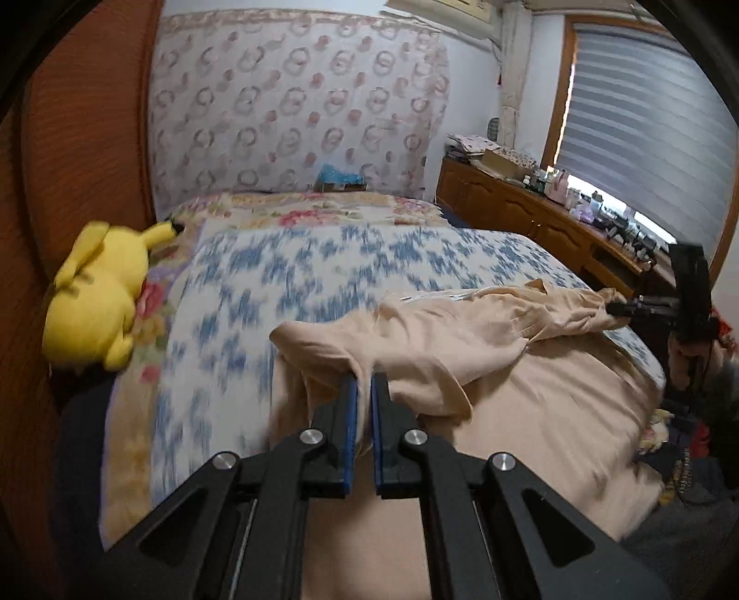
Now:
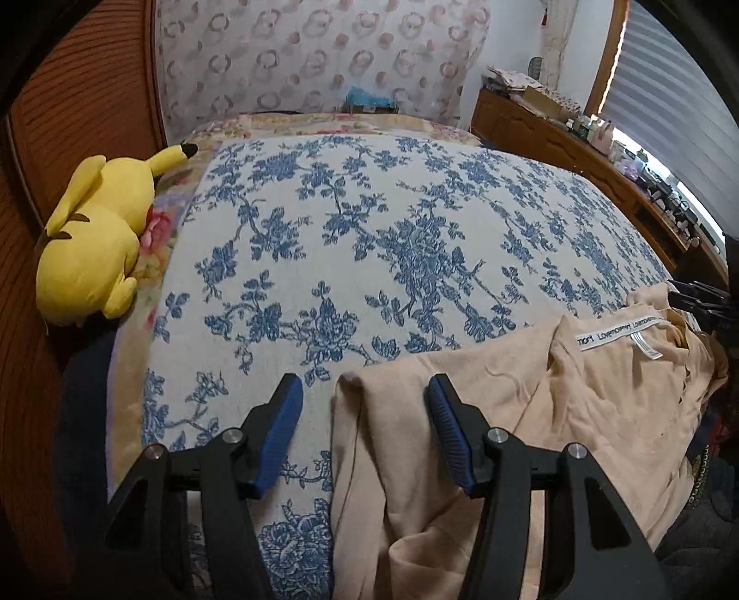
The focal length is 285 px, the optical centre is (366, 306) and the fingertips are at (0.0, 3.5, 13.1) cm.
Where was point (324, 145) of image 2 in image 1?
[283, 237]
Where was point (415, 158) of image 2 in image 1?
[353, 245]
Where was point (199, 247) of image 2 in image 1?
[190, 319]
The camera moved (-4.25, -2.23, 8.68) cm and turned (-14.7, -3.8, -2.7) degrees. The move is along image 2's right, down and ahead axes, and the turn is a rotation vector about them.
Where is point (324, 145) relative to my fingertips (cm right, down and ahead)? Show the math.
Match in image 1: (283, 237)
Lens distortion: significant, but it mostly cancels in the depth
Corrected for the turn = (283, 237) rotated by (14.7, 3.8, 2.7) degrees = (301, 151)
Parallax in x = 301 − 324 = -23 px
Pixels from centre = 301 − 366 = -65 px
Depth = (focal length × move right − pixels from centre × move ahead) ÷ parallax = (285 × (-4.25) − (-65) × 8.68) ÷ (-23) = (-1211.25 − (-564.2)) ÷ (-23) = -647.05 ÷ (-23) = 28.1 cm
Right of the camera ≈ -4.7 cm
Down from the camera ≈ -18.2 cm
Offset = (right, down, depth) − fingertips = (-4.7, -18.2, 28.1) − (0.0, 3.5, 13.1) = (-4.7, -21.7, 15.0) cm
Is that point where the fingertips would close? no
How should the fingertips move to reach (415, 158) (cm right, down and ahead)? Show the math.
Match in image 1: (353, 245)
Lens distortion: too large to triangulate
Depth by eye ≈ 28.7 cm
Right of the camera ≈ 5.6 cm
Down from the camera ≈ -16.8 cm
Offset = (right, down, depth) − fingertips = (5.6, -16.8, 28.7) − (0.0, 3.5, 13.1) = (5.6, -20.3, 15.6) cm
Is that point where the fingertips would close? no
